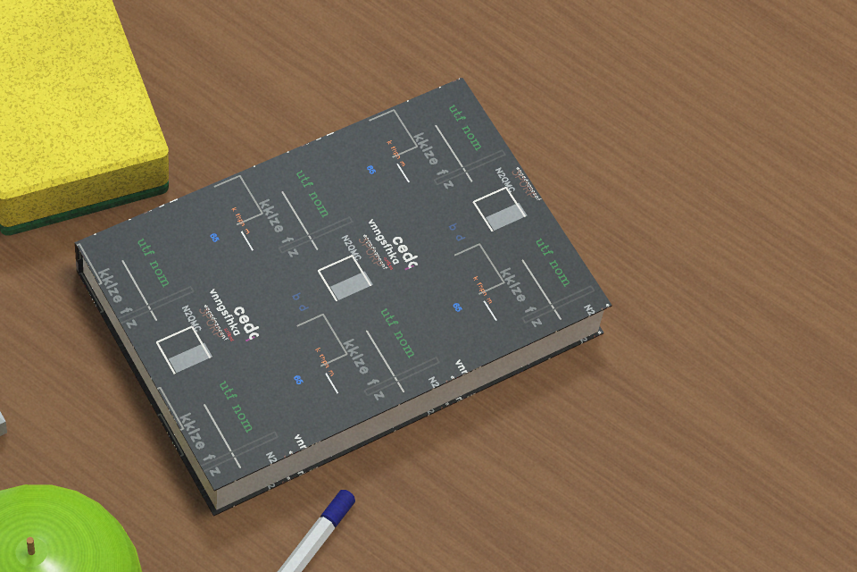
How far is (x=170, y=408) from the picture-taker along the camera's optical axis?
101.9cm

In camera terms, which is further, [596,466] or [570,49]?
[570,49]

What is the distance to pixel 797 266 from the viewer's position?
3.610 feet

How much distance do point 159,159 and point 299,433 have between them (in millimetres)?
131

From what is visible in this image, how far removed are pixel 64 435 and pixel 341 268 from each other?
0.13 m

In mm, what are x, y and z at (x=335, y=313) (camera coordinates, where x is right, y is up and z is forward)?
(-37, -11, 1045)

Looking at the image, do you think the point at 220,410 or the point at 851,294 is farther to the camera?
the point at 851,294

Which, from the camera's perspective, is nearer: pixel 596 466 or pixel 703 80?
pixel 596 466

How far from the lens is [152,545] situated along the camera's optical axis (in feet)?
3.33

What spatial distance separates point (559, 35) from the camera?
1.15m

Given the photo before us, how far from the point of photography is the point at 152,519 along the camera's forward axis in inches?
40.23

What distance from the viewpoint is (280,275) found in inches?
41.38

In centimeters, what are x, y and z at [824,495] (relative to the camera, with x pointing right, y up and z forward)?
(15.6, -8.2, 105.0)

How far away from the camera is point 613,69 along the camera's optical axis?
1.14 metres

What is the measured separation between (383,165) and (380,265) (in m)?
0.05

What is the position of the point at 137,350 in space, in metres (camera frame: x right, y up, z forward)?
(-0.112, -0.025, 1.030)

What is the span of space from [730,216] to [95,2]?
0.910 feet

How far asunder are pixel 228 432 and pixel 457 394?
9.6cm

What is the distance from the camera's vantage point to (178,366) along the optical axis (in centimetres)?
102.8

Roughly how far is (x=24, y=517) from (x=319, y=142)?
22.1cm

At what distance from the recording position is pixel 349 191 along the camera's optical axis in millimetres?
1072
